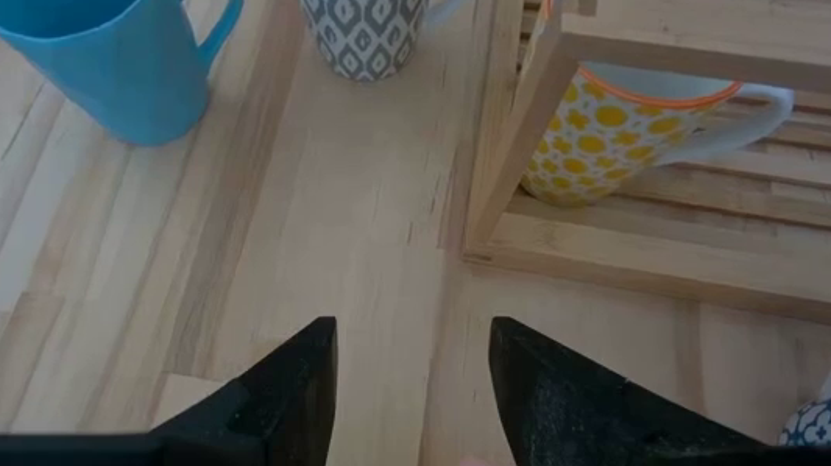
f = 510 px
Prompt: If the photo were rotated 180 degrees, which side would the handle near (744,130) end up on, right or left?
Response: left

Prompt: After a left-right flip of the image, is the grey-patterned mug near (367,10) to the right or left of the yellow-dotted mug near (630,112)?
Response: right

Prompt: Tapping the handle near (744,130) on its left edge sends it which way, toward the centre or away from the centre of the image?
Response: away from the centre

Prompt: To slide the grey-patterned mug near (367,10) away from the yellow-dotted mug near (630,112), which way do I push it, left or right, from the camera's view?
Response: left

